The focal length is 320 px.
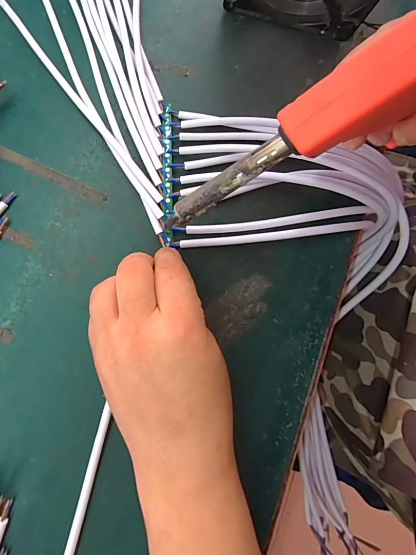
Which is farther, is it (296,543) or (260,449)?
(296,543)

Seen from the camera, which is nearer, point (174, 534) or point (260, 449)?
point (174, 534)

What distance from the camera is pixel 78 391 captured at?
241 mm

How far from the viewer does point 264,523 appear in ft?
0.86

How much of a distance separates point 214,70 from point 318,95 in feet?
0.53

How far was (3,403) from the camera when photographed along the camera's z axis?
231 millimetres

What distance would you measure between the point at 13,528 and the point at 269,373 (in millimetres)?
201

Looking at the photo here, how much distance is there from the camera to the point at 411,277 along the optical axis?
1.006 feet

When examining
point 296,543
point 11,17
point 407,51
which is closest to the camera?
point 407,51

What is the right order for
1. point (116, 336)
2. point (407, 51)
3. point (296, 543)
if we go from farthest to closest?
point (296, 543) → point (116, 336) → point (407, 51)

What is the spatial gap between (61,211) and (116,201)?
0.05 meters

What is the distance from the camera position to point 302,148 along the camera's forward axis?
155mm

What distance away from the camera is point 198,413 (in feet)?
0.62

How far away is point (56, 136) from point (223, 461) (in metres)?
0.26

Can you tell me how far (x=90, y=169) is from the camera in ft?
0.79

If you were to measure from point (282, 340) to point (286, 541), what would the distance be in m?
0.39

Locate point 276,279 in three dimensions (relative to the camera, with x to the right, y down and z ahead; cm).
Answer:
(4.9, -0.6, 26.5)

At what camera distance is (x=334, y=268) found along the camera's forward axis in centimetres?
27.2

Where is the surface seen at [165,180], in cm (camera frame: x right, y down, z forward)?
(-3.5, -8.2, 24.1)

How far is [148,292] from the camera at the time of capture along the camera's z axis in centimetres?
19.1

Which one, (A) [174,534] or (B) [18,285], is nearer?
(A) [174,534]

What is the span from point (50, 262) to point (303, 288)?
199 mm

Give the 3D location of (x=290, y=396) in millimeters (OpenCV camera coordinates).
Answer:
(54, 76, 266)
